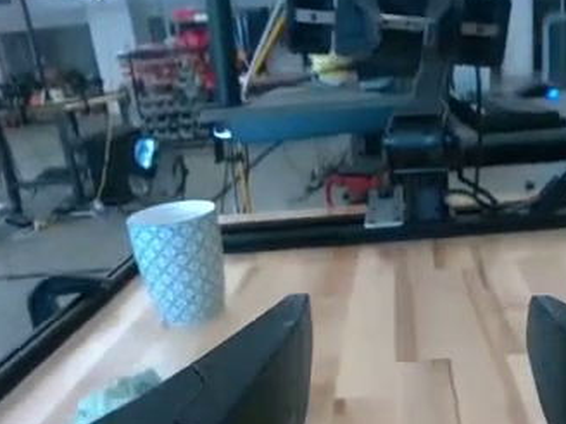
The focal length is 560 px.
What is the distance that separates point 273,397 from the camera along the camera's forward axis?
0.078 meters

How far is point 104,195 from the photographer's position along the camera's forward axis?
3.863 meters

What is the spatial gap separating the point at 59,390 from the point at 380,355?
0.855 ft

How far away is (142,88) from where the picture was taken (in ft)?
11.483

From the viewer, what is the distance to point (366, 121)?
0.685 m

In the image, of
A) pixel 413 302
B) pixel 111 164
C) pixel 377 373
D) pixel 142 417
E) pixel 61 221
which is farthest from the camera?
pixel 61 221

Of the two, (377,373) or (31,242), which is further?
(31,242)

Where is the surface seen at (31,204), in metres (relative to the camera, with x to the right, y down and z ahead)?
(-1.642, -0.049, 4.009)

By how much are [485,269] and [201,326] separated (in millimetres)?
296

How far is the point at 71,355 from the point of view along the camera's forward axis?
0.536m

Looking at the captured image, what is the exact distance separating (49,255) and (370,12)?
3458mm

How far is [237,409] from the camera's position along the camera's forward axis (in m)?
0.065

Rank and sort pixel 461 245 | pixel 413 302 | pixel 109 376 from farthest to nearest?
pixel 461 245 > pixel 413 302 > pixel 109 376

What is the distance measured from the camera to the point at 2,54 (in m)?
3.790

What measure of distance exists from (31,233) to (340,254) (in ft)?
12.417

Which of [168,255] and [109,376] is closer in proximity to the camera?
[109,376]

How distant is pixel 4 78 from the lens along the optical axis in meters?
3.834

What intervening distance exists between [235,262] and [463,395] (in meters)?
0.381

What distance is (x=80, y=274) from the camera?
64.2 cm

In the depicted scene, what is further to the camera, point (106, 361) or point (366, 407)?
point (106, 361)

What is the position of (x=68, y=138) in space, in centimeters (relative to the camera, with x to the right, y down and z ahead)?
(-134.6, -46.6, 382.4)

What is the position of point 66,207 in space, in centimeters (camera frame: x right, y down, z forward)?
(-141.2, -2.6, 397.4)

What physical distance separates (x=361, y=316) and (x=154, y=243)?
0.200m
